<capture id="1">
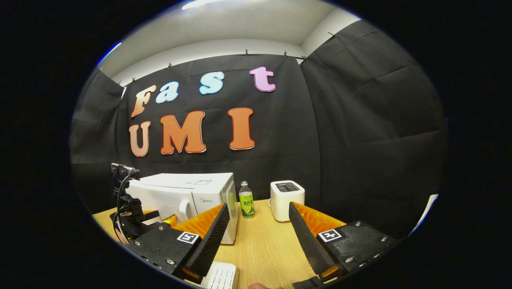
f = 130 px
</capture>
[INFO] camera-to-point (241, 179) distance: 78.7 cm.
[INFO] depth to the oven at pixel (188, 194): 28.8 cm.
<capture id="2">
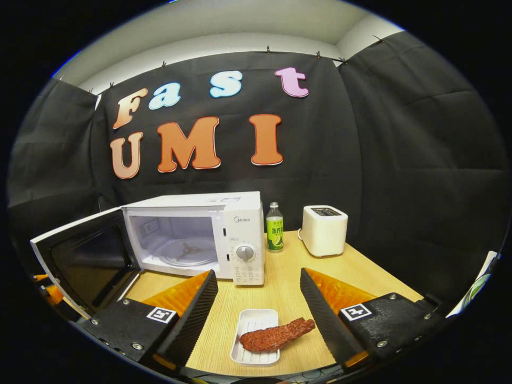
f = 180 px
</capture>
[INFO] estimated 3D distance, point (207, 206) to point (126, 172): 77.5 cm.
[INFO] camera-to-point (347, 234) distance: 85.6 cm.
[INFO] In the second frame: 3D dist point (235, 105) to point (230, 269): 85.2 cm.
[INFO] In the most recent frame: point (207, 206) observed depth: 38.8 cm.
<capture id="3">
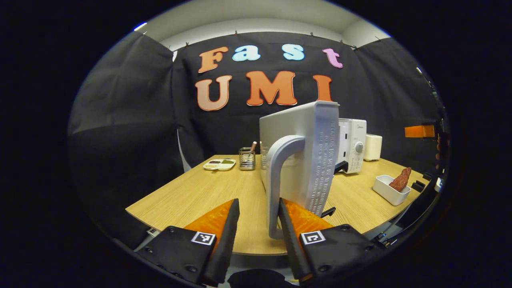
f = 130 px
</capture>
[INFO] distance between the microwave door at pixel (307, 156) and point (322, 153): 1.4 cm.
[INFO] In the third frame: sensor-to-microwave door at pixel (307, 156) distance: 11.1 cm.
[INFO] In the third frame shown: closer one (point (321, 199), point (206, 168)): Point (321, 199).
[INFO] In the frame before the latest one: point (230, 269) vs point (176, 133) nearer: Point (230, 269).
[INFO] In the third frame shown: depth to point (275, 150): 11.4 cm.
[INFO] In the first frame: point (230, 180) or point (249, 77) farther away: Point (249, 77).
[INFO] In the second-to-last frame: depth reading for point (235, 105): 78.9 cm.
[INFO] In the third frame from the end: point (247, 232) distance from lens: 39.7 cm.
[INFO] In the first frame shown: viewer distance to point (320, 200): 77.9 cm.
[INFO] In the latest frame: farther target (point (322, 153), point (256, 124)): Point (256, 124).
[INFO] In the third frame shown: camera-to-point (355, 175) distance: 41.4 cm.
